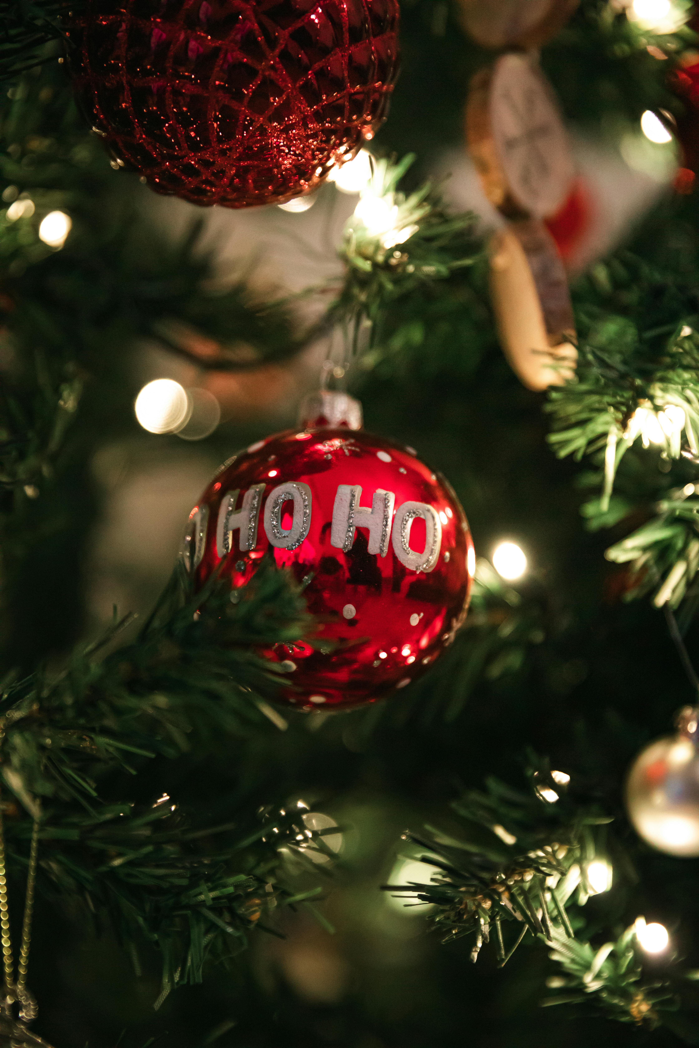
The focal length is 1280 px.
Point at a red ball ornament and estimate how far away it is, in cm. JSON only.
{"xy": [344, 554], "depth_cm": 33.7}
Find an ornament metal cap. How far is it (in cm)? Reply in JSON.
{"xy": [330, 410], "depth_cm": 38.4}
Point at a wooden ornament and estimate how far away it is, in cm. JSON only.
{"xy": [531, 305], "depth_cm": 40.7}
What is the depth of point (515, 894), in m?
0.349
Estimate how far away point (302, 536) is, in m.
0.336
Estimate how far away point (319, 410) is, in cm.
38.4
